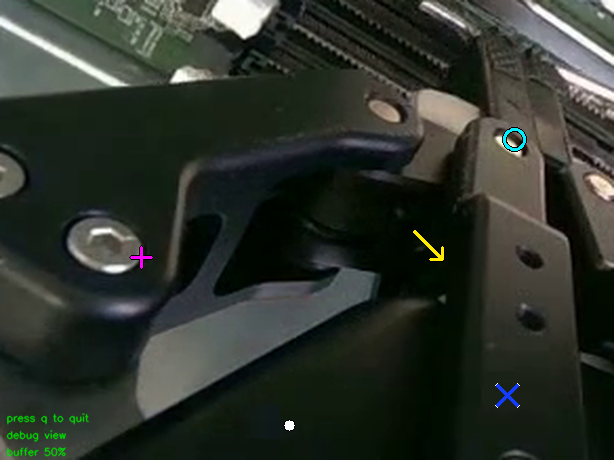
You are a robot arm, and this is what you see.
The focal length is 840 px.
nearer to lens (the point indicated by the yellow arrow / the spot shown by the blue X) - The spot shown by the blue X.
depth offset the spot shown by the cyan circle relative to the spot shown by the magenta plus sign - 4 centimeters.
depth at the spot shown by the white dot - 7 centimeters.
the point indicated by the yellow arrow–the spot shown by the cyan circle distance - 3 centimeters.
